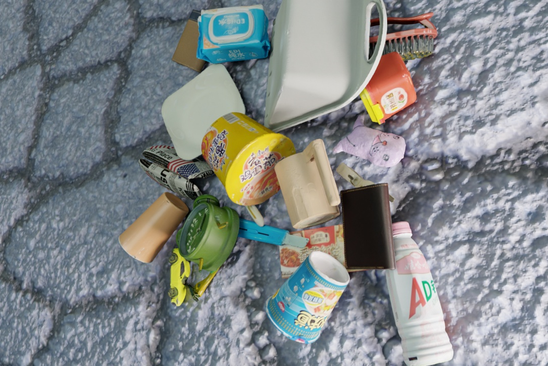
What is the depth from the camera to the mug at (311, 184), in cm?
73.3
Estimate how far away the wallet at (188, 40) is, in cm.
94.4
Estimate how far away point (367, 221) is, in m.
0.671
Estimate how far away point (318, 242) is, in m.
0.738
